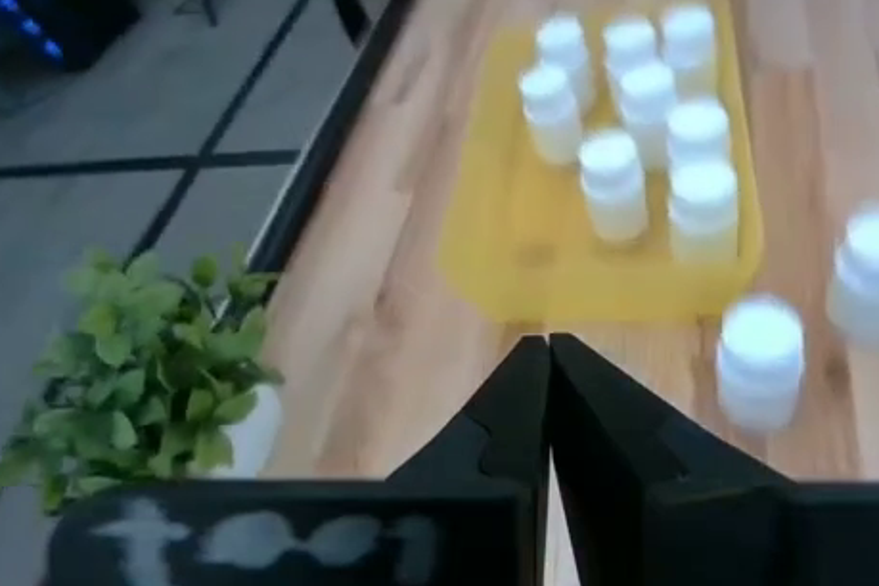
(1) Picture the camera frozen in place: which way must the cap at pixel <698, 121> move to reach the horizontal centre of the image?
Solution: Left
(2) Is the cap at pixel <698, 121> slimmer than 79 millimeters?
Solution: Yes
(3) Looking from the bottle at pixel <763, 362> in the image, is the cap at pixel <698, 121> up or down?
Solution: Up
